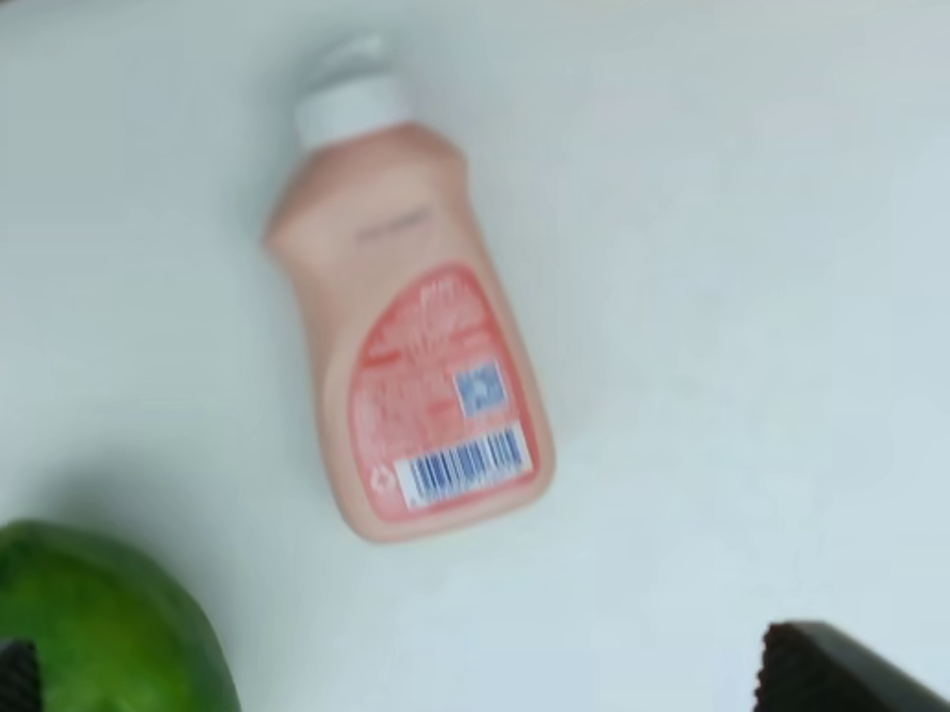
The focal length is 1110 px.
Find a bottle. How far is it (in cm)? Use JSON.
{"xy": [437, 440], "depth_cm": 24.9}
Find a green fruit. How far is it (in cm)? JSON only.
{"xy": [137, 687], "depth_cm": 23.0}
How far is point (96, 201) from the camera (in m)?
0.269
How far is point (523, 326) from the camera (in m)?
0.276
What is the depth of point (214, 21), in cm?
26.3
